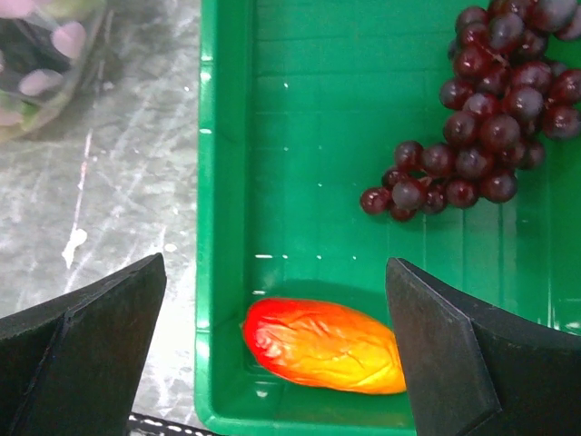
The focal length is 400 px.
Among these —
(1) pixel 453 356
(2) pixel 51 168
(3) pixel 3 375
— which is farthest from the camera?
(2) pixel 51 168

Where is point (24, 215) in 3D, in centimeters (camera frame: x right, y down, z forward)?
(-22.3, -0.2, 32.6)

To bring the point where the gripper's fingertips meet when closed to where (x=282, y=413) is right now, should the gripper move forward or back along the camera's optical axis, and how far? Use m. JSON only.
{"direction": "forward", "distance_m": 0.092}

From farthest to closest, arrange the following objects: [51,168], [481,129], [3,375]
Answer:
[51,168] → [481,129] → [3,375]

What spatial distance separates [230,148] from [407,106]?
0.132 m

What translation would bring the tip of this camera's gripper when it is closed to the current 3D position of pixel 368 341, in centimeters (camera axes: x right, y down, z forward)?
(5.4, 5.9, 9.4)

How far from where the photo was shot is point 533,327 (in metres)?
0.080

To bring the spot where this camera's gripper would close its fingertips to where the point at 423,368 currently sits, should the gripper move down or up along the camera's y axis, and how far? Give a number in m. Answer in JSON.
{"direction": "down", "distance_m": 0.023}

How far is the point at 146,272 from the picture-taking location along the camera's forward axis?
0.430 ft

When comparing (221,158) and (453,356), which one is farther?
(221,158)

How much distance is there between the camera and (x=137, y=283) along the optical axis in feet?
0.404

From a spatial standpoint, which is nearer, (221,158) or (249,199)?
(221,158)

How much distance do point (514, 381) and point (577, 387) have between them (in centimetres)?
1.3

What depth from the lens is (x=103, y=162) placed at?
0.318 metres

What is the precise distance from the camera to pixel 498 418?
0.070m

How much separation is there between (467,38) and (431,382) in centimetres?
21.5

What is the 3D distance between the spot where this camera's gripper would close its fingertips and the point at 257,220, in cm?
15.1

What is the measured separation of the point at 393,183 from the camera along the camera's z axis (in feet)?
0.870

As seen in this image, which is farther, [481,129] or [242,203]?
[242,203]

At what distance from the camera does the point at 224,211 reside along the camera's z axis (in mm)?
258

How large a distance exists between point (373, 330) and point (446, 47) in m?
0.206

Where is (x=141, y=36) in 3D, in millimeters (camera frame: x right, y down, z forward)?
(-121, -147, 317)

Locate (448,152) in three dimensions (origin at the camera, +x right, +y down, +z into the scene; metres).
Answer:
(0.096, -0.040, 0.238)

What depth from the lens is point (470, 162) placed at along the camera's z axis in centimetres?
22.8

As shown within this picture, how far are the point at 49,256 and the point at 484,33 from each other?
35.5 cm

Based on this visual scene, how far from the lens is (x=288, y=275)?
11.59 inches

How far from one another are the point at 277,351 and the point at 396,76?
8.26 inches
